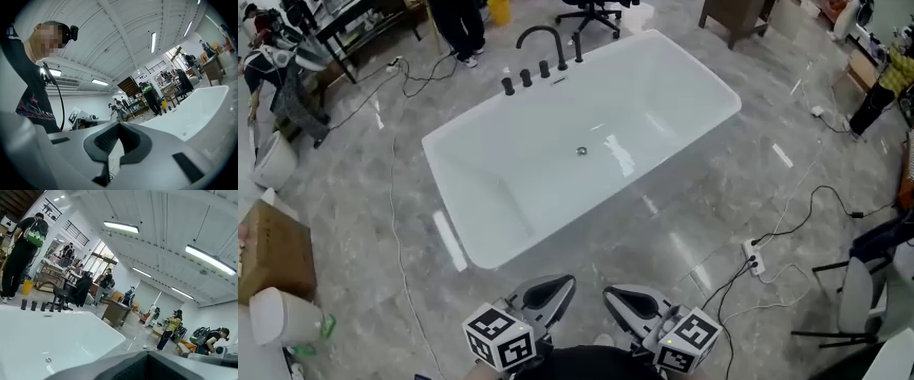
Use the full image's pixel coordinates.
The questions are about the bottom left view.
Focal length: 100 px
The point at (142, 214) or the point at (129, 307), which one's closer?

the point at (142, 214)

Work out how far the point at (235, 283) is from the camera's viewpoint.

1.54 m

Depth to the point at (123, 331), please.

2.93 m

How far off is the point at (155, 261) from whoever took this picture?

3.85 m

Does the point at (124, 314) lie beyond 2 m of the camera? Return a boolean.

true

How far is the point at (235, 283) located from the point at (124, 314)?

3.47 m

